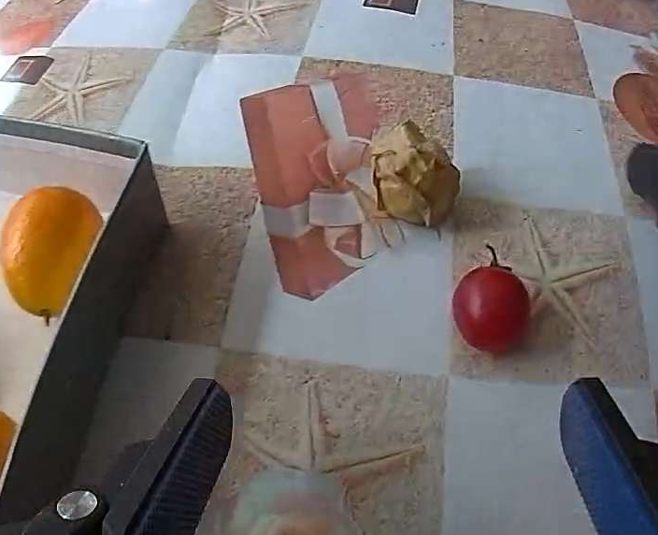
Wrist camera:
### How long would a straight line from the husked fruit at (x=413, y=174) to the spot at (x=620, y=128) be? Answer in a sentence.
It's about 10.8 cm.

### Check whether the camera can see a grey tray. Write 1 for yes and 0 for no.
1

